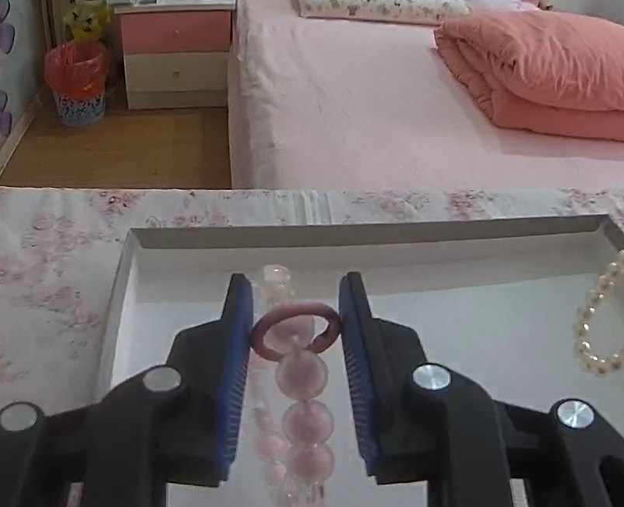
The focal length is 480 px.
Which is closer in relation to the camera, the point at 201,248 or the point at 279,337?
the point at 279,337

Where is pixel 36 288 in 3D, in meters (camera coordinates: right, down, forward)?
(-0.164, 0.027, 0.254)

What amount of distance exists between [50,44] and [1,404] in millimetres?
2140

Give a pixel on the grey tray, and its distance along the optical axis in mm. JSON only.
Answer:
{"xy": [376, 236], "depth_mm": 281}

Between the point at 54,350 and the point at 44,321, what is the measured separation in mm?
23

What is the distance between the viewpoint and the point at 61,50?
159.0cm

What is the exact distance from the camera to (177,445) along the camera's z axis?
0.069m

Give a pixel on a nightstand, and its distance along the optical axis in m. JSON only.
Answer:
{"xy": [178, 46], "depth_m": 1.657}

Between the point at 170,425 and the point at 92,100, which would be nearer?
the point at 170,425

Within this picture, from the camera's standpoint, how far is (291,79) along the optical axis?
1.176 m

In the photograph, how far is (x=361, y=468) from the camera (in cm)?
20.3

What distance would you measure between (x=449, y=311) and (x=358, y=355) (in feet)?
0.639

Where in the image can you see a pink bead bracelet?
(294, 379)

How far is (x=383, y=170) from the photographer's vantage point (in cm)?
92.7

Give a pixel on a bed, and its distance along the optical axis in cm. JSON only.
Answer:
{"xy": [416, 115], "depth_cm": 110.0}

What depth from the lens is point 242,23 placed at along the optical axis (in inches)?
59.52

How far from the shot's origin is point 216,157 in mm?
1637

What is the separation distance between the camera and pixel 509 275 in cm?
29.7

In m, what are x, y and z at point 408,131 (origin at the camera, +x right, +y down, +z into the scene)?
(0.220, -0.272, 1.044)

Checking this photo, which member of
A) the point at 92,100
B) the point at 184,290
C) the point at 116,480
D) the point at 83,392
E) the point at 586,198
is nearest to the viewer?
the point at 116,480

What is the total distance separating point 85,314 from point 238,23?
1.564 metres

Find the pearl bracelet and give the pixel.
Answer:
(621, 314)
